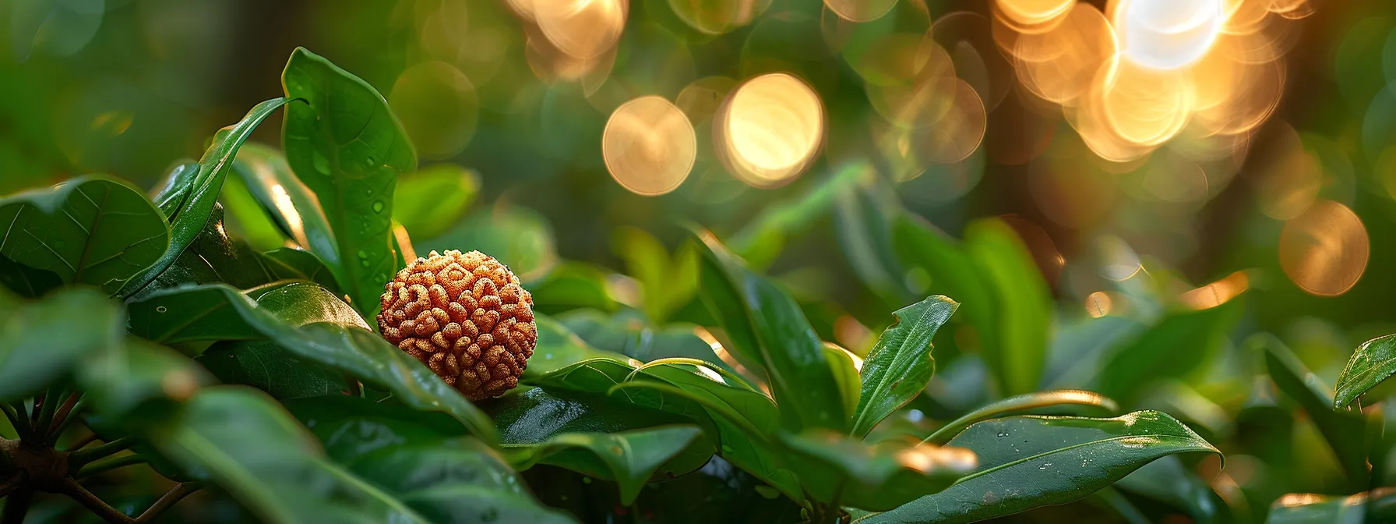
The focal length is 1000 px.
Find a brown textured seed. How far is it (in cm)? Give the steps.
Location: (463, 320)
Opposite edges: (394, 277), (527, 363)
Span in pixels = √((527 − 394)² + (363 − 277)²) = 158 px
Physical span ≈ 3.2 cm
Depth = focal length × physical span / span in pixels = 1000 × 3.2 / 158 = 20.3 cm
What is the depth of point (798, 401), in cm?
18.8
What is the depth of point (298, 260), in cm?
21.7
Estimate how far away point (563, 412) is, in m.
0.200
